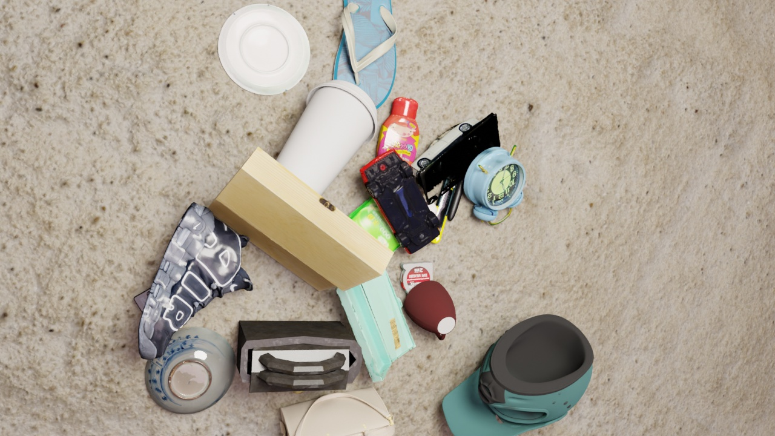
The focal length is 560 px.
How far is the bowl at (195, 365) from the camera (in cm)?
92.6
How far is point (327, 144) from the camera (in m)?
0.838
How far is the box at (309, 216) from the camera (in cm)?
87.3
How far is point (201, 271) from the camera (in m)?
0.845
